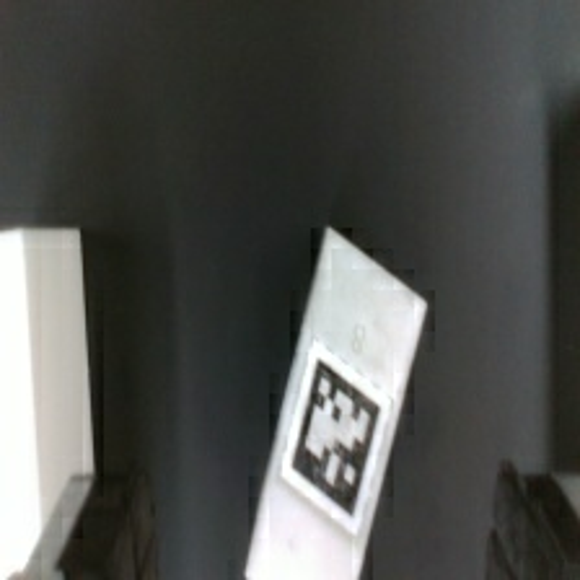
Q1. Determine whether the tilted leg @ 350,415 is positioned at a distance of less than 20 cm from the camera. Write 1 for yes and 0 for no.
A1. 1

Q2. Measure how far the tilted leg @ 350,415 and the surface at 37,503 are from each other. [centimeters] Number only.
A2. 9.4

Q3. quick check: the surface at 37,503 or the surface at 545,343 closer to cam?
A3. surface at 37,503

